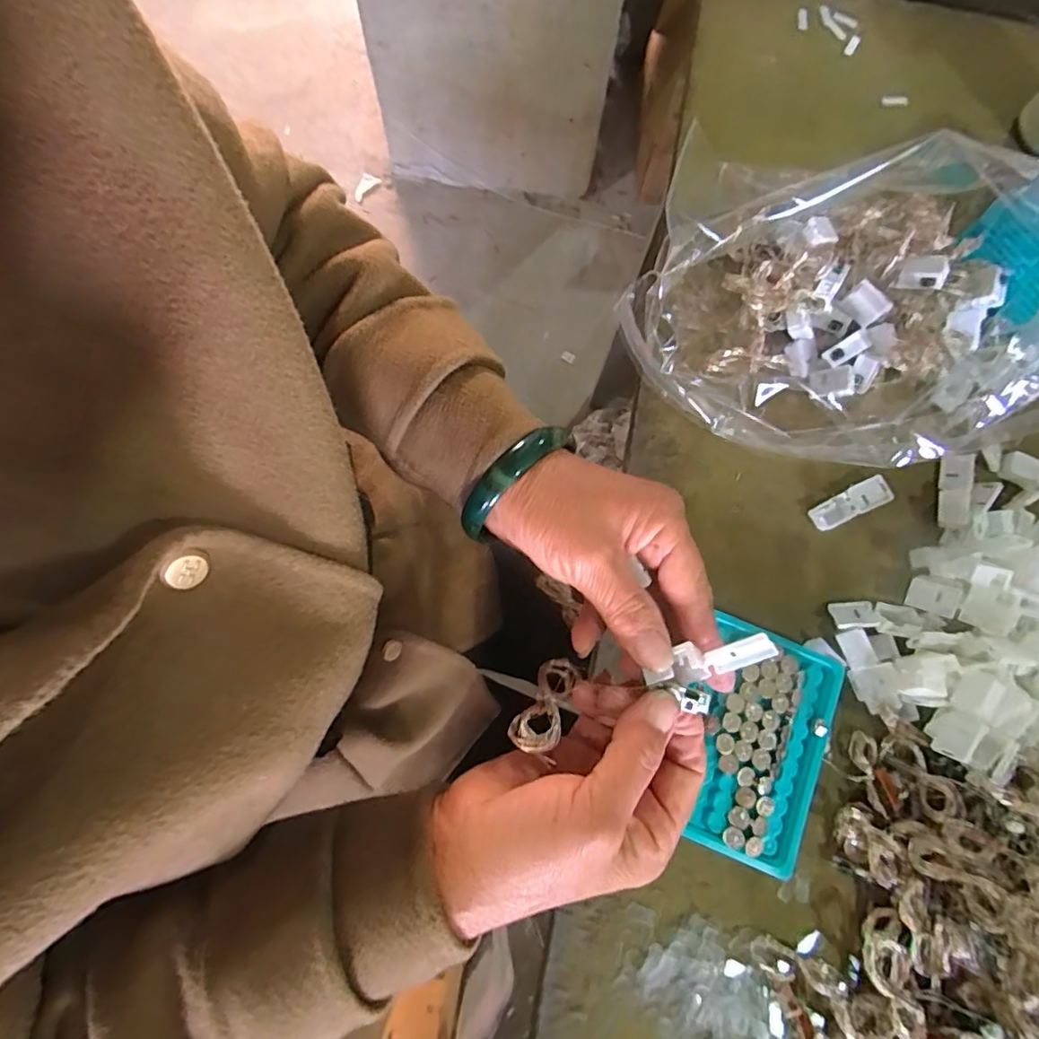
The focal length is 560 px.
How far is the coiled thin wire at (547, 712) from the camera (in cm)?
25.9
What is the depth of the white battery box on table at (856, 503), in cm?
38.8
